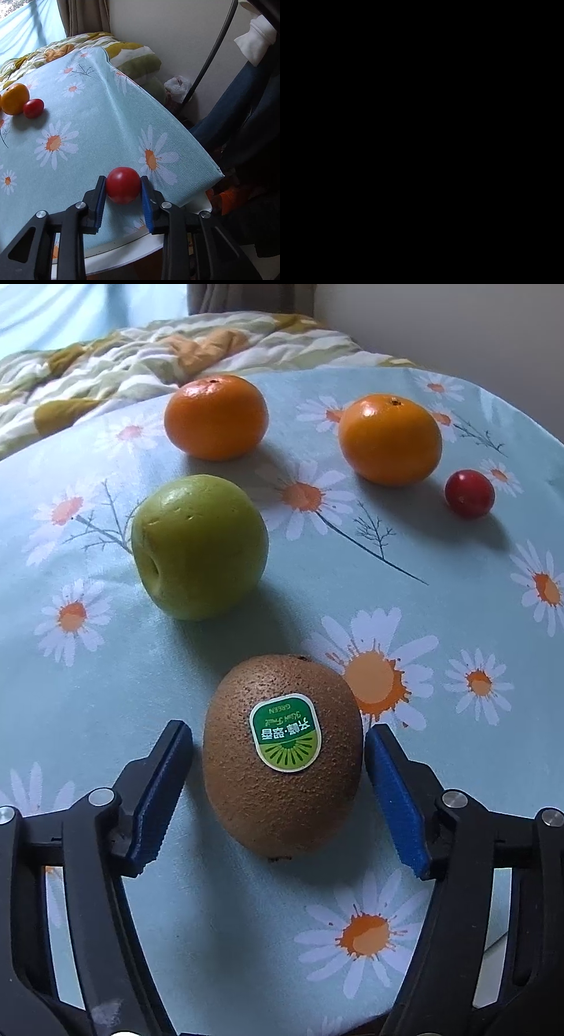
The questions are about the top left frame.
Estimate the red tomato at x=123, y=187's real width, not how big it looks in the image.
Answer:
2.9 cm
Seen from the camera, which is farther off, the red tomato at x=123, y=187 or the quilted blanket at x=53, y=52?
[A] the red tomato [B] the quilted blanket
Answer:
B
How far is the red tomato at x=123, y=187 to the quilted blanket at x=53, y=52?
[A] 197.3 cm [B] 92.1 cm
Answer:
B
